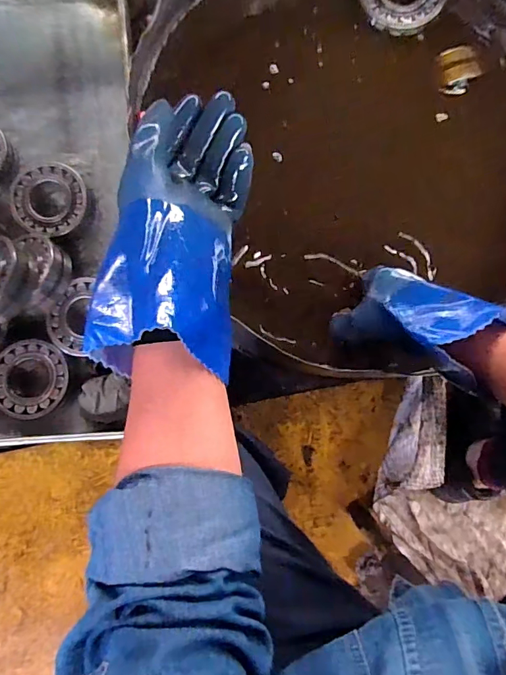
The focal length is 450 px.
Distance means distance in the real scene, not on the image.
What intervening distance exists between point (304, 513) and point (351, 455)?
0.14 m

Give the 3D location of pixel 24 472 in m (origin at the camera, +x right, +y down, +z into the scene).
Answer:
(-0.403, 0.238, 0.780)

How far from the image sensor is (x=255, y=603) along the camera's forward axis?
290 millimetres

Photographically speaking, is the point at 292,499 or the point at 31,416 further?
the point at 292,499

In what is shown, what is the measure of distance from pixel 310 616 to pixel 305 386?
1.553ft

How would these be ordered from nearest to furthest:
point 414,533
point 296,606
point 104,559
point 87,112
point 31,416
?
point 104,559, point 296,606, point 31,416, point 87,112, point 414,533

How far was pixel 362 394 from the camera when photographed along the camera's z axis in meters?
0.84

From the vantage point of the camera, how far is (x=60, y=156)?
2.298 ft

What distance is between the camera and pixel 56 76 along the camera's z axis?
0.70m

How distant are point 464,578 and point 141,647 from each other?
745 millimetres

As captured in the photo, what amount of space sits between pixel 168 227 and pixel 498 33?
1.894ft

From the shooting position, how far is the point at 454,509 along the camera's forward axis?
82.6 cm

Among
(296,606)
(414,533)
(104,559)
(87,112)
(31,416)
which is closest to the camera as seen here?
(104,559)

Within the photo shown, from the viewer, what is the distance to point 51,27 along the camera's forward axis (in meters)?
0.70

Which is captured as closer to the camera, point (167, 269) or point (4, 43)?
point (167, 269)

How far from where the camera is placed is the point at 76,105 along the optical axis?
700 mm

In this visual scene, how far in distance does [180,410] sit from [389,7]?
0.59 metres

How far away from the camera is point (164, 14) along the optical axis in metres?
0.50

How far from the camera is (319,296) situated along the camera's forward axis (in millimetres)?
533

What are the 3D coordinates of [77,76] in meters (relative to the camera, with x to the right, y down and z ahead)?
(-0.278, -0.412, 0.701)

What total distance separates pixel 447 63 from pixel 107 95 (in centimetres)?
49.6

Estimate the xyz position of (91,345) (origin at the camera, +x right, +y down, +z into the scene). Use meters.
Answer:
(-0.100, 0.005, 0.274)

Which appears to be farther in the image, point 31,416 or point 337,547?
point 337,547
